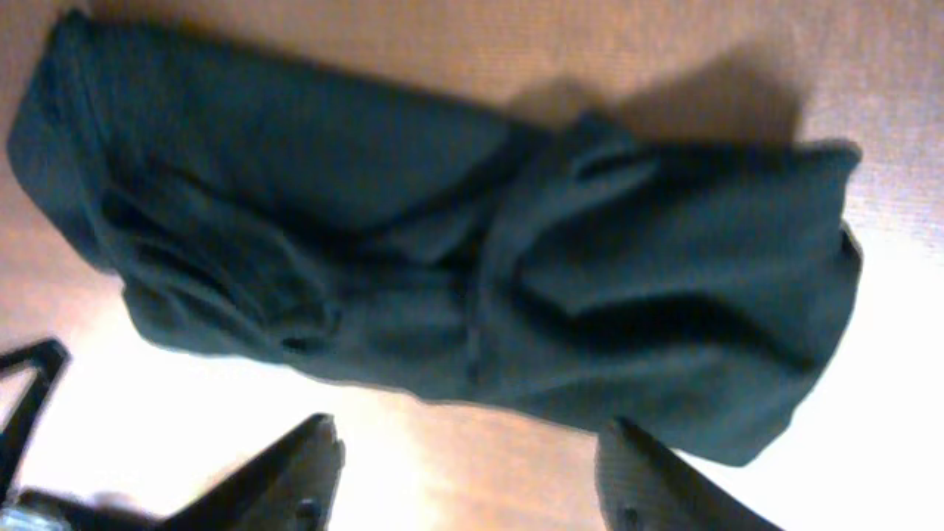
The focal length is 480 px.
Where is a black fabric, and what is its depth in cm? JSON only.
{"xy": [351, 230], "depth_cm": 25.9}
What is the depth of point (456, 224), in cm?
24.1
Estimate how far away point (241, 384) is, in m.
0.358
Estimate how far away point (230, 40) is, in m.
0.260
